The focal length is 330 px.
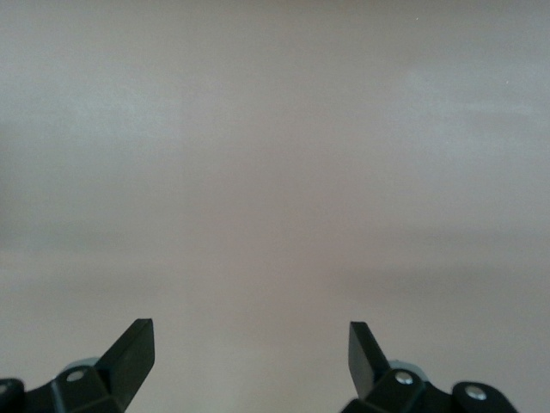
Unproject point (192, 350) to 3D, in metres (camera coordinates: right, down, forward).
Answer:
(-0.149, 0.250, 0.579)

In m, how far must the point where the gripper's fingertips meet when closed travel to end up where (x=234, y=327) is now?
0.44

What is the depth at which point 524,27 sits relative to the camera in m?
0.50

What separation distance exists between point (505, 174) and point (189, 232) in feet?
1.71

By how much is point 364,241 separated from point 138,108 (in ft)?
1.39

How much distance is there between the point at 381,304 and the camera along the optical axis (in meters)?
0.56

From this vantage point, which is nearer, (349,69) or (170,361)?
(349,69)

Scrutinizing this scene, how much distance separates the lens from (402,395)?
0.10 m

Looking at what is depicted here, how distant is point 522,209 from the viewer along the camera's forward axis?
21.05 inches

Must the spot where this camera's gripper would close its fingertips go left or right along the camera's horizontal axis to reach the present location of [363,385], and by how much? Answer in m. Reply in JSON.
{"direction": "right", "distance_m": 0.044}

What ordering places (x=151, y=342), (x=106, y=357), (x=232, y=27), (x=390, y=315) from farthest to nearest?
(x=390, y=315)
(x=232, y=27)
(x=151, y=342)
(x=106, y=357)

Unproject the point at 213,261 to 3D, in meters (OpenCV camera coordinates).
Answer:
(-0.107, 0.089, 0.559)

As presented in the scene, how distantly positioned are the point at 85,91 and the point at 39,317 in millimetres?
398

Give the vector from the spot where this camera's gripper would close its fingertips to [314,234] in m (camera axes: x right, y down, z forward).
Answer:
(0.072, -0.016, 0.385)

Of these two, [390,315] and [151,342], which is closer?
[151,342]

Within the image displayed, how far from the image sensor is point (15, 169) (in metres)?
0.55

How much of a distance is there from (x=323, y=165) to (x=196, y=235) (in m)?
0.24

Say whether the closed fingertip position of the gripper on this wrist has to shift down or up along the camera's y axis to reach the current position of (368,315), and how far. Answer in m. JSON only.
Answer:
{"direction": "down", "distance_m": 0.123}

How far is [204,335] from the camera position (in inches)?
22.65

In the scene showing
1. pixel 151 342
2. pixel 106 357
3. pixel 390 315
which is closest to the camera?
pixel 106 357

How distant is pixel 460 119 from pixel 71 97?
0.62 meters

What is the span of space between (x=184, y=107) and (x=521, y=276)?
619 mm

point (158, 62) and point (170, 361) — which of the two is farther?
point (170, 361)

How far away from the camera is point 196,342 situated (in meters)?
0.58

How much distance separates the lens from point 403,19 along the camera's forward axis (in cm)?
50.4

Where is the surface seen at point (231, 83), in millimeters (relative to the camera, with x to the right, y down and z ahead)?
(-72, -196, 523)

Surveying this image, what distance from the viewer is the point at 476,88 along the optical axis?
0.51m
